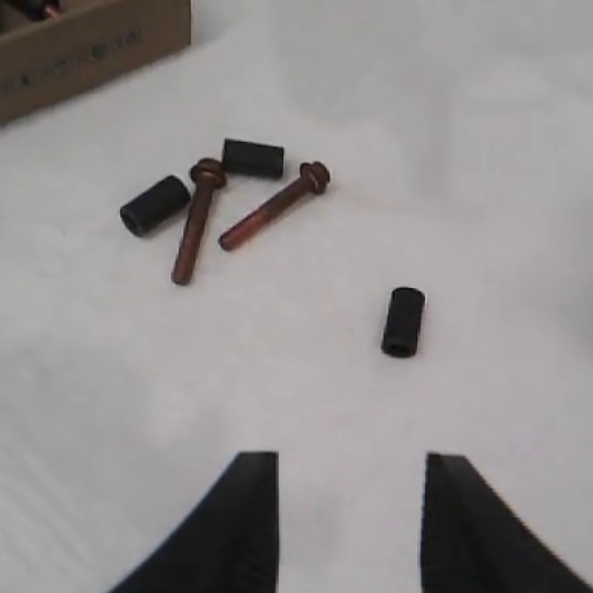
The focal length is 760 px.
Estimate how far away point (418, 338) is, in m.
0.377
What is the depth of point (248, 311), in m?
0.377
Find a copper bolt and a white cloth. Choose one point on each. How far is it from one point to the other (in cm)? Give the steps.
Copper bolt: pixel (313, 174), depth ≈ 41.2 cm
White cloth: pixel (590, 159), depth ≈ 46.4 cm
Difference across the image ≈ 16.7 cm
Depth difference = 46.4 - 41.2 = 5.2 cm
Distance = √(difference across the image² + depth difference²) = √(16.7² + 5.2²) = 17.5 cm
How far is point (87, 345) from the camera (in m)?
0.356
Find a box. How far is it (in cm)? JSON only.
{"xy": [125, 17], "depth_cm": 41.1}
